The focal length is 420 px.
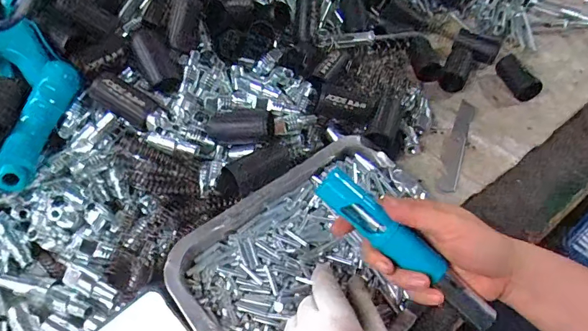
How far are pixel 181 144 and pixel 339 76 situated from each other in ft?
0.694

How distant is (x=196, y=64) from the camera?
0.489 meters

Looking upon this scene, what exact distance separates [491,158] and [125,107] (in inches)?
16.14

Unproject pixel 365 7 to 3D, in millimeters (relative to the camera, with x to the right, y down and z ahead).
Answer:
(105, -234, 623)

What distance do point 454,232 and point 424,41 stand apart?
1.162ft

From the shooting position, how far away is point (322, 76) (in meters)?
0.514

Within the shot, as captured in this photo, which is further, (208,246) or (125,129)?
(125,129)

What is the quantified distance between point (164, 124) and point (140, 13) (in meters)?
0.177

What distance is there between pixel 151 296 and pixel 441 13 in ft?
1.935

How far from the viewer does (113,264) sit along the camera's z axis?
0.393m

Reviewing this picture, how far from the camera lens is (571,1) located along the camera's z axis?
0.688 meters

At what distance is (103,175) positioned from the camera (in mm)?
434

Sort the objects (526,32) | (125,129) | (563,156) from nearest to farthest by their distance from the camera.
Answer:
(125,129)
(563,156)
(526,32)

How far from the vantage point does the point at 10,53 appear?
0.432 metres

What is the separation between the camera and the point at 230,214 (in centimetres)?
40.2

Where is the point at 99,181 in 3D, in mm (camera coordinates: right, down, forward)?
(-198, 17, 429)

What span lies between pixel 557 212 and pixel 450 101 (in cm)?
18.1

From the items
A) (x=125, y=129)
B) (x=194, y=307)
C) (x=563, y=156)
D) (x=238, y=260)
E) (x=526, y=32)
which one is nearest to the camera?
(x=194, y=307)

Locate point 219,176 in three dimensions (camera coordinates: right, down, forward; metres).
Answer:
(-0.074, 0.011, 0.421)

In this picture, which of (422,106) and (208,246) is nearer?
(208,246)

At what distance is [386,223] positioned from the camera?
33.9 cm

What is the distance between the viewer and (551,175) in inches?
19.06

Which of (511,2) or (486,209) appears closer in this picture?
(486,209)
